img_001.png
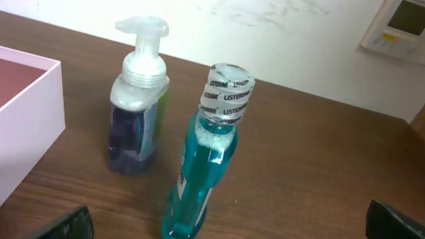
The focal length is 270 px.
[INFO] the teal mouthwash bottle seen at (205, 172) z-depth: 19.0 cm
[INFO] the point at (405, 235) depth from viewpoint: 7.1 cm
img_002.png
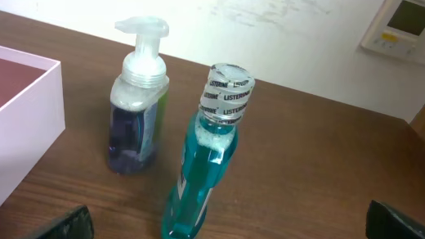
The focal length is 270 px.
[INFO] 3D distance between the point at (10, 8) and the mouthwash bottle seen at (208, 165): 62.7 cm
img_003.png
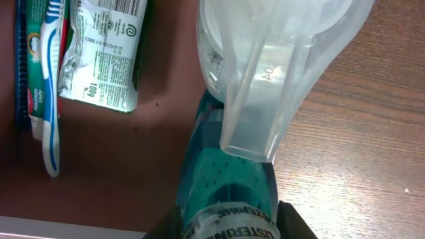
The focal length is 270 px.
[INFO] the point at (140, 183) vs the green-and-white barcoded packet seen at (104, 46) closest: the green-and-white barcoded packet seen at (104, 46)
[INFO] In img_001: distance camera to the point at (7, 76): 30.1 cm
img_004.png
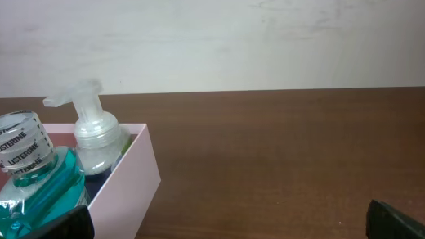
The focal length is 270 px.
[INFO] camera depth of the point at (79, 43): 62.9 cm
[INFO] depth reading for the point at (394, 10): 50.0 cm
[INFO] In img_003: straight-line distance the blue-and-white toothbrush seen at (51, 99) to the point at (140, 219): 10.6 cm
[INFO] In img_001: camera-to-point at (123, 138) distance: 27.8 cm
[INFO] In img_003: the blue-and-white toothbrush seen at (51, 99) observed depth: 19.2 cm
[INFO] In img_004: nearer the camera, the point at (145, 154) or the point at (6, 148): the point at (6, 148)
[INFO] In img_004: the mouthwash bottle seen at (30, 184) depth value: 17.6 cm
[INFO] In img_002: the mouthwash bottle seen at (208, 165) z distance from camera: 17.9 cm
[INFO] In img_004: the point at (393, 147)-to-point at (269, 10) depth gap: 14.6 cm
